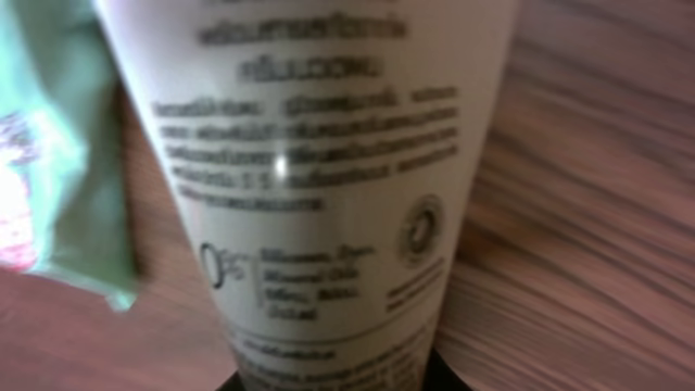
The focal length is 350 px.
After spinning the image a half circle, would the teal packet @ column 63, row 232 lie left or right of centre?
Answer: right
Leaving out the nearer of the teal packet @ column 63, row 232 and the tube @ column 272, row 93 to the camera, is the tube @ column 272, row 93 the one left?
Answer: no
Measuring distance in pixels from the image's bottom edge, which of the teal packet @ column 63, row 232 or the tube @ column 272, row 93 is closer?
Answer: the teal packet
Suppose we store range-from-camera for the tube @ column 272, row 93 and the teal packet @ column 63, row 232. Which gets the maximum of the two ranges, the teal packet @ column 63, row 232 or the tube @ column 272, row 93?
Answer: the teal packet
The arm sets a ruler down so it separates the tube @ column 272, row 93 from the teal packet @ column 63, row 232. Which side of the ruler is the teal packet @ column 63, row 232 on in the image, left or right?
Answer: left
